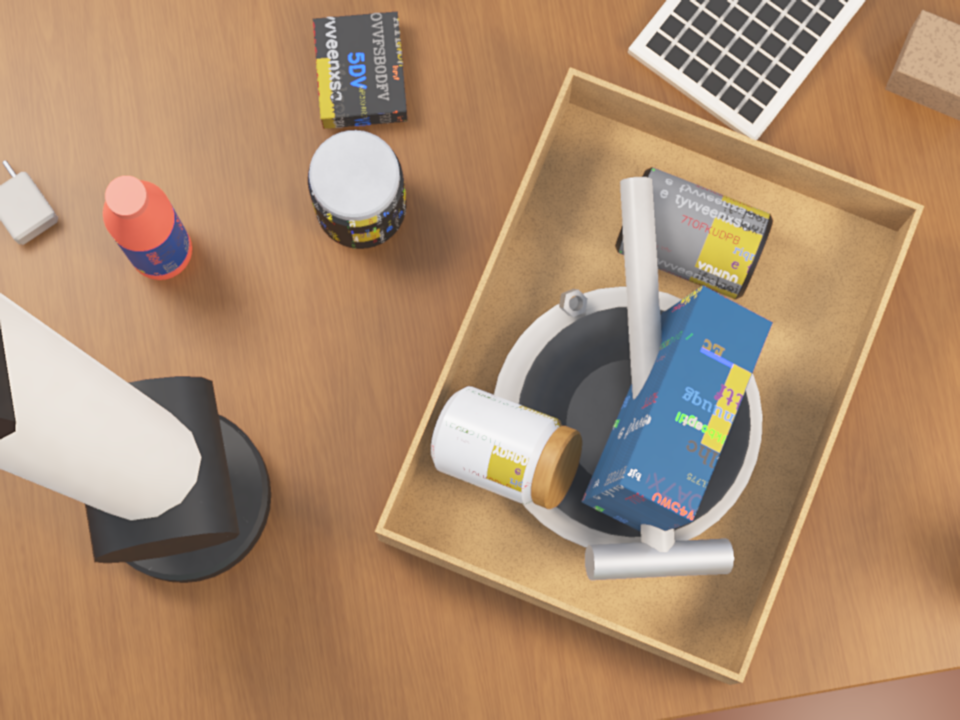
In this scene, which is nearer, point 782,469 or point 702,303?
point 702,303

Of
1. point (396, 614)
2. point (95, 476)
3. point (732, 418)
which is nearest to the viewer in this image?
point (95, 476)

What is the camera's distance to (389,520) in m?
1.553

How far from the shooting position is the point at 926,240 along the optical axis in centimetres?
164.2

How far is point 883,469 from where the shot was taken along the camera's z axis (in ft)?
5.272

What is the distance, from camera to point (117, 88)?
1.663 metres

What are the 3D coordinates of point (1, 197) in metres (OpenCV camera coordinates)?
(-0.389, -0.132, 1.623)

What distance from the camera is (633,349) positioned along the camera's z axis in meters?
1.535

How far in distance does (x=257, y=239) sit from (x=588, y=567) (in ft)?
1.279

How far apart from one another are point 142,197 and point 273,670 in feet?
1.275

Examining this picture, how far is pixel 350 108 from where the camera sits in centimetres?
163.1

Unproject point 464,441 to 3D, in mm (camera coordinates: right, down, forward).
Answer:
(-12, 62, 1519)

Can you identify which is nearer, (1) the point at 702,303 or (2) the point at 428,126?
(1) the point at 702,303

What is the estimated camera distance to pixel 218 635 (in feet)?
5.185

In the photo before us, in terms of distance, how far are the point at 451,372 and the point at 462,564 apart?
0.157 metres

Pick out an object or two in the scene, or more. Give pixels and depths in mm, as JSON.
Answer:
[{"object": "box", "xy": [360, 70], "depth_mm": 1637}]

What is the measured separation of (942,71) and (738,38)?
0.168 meters

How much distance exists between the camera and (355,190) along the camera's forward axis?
154.5 centimetres
